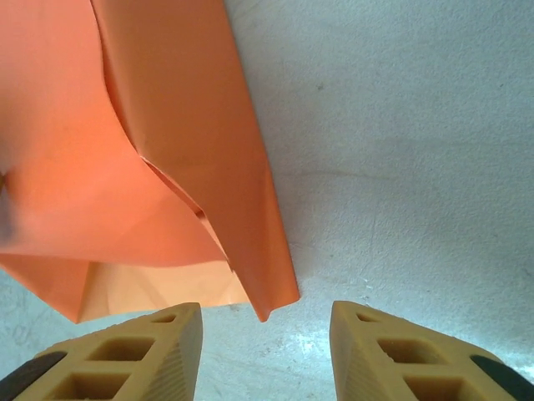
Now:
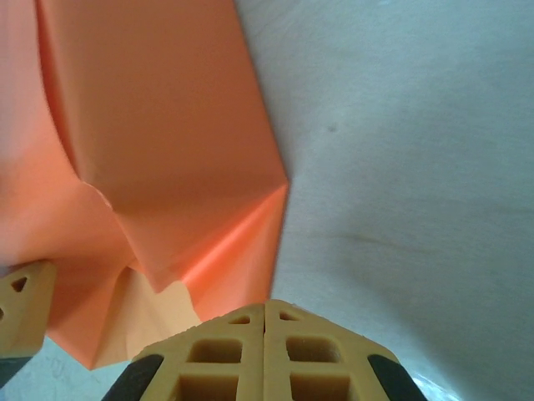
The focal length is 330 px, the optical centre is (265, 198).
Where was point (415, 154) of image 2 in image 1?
[385, 106]
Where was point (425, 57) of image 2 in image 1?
[394, 33]
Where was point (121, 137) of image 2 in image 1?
[159, 81]
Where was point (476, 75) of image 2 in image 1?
[428, 48]
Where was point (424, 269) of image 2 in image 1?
[389, 191]
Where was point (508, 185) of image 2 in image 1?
[447, 126]
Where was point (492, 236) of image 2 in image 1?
[436, 163]
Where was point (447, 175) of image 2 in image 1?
[407, 121]
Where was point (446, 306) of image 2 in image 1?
[404, 216]
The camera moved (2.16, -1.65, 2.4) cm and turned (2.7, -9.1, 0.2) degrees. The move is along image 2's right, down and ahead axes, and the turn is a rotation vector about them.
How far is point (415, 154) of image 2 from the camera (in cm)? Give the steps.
In image 1: (385, 106)
Lens distortion: small
With the camera's turn undone = (385, 106) rotated by (-2.7, 9.1, -0.2) degrees = (446, 116)
Shift in y = 116 - 154 = -38 px
Pixels from centre = 116 - 198 = -82 px
Depth = (focal length * move down - pixels from centre * move ahead) / shift = (330 * (-1.65) - (-82) * 2.4) / (-38) = (-544.5 - (-196.8)) / (-38) = -347.7 / (-38) = 9.2 cm
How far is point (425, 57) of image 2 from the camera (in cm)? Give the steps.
In image 1: (394, 33)
Lens distortion: small
With the camera's turn undone = (394, 33) rotated by (-2.7, 9.1, -0.2) degrees = (454, 39)
Shift in x = 454 - 425 = 29 px
Pixels from centre = 454 - 265 = 189 px
Depth = (focal length * move right - pixels from centre * move ahead) / shift = (330 * 2.16 - 189 * 2.4) / 29 = (712.8 - 453.6) / 29 = 259.2 / 29 = 8.9 cm
